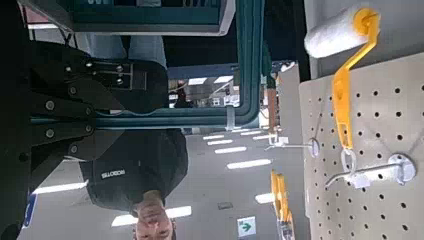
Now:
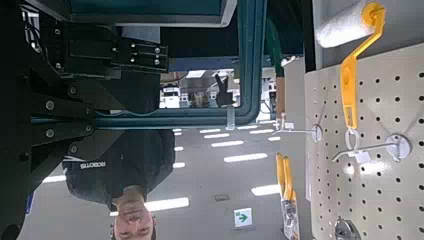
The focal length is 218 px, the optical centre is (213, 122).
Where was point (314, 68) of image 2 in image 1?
[309, 78]
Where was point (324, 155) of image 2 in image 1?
[322, 171]
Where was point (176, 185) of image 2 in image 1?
[179, 193]
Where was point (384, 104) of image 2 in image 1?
[384, 119]
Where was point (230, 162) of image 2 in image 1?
[233, 169]
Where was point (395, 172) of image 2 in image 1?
[400, 196]
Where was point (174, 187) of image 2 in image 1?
[177, 195]
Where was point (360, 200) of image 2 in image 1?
[362, 224]
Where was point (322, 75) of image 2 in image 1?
[317, 85]
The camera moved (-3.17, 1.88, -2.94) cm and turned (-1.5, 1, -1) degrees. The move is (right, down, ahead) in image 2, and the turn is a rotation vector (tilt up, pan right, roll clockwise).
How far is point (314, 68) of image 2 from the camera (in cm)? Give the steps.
Same point in image 1: (309, 78)
Lens distortion: small
Without the rotation = (309, 78) rotated by (1.5, -1, 1) degrees = (306, 74)
Shift in x = 306 − 314 = -8 px, too small to triangulate
Depth by eye ≈ 49.3 cm
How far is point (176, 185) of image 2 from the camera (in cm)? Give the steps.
Same point in image 1: (179, 193)
Lens distortion: small
Without the rotation = (179, 193) rotated by (1.5, -1, 1) degrees = (174, 186)
Shift in x = 174 − 176 = -2 px, too small to triangulate
Depth by eye ≈ 387.7 cm
